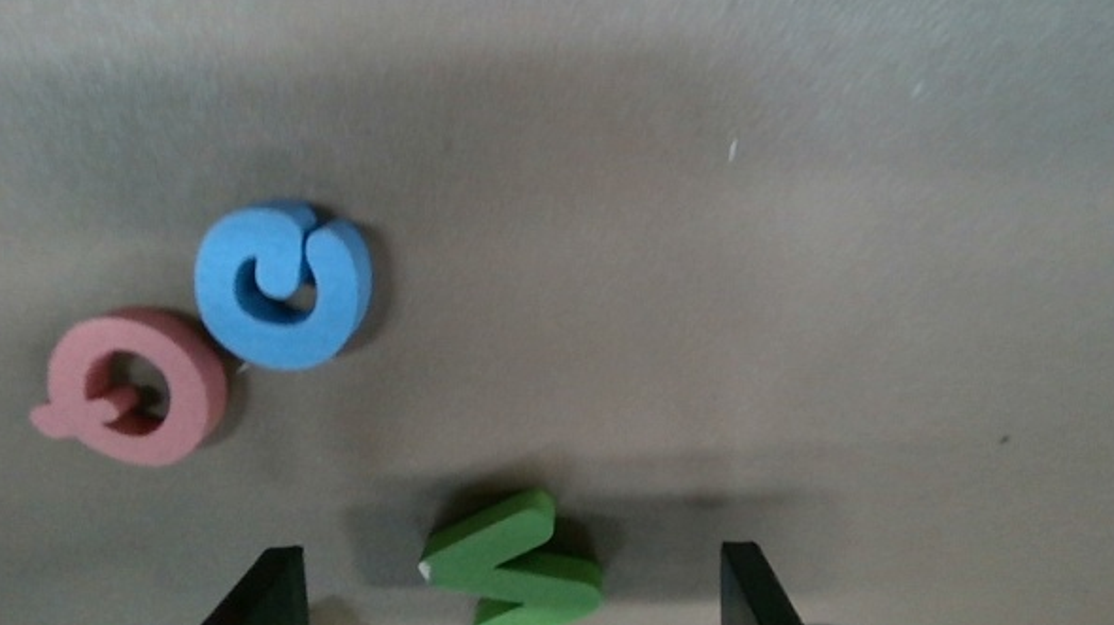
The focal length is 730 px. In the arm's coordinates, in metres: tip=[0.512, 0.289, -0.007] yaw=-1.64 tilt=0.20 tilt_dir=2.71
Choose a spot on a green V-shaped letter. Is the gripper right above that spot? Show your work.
Green V-shaped letter: at (514, 573)
Where the gripper would land: (513, 559)
Offset right in the image ≈ 0.002 m
Offset up in the image ≈ 0.005 m
Image right, in the arm's axes = (cos(yaw), sin(yaw)) = (cos(-1.64), sin(-1.64)) = (-0.069, -0.998)
Image up, in the arm's axes = (-sin(yaw), cos(yaw)) = (0.998, -0.069)
Move = offset right · image right + offset up · image up = 0.002 · (-0.069, -0.998) + 0.005 · (0.998, -0.069) = (0.005, -0.002) m
Target = tip + move = (0.512, 0.289) + (0.005, -0.002) = (0.517, 0.287) m
Distance to move = √(0.005² + (-0.002)²) = 0.005 m
Lined up (within 0.02 m)? 0.005 < 0.02, so yes
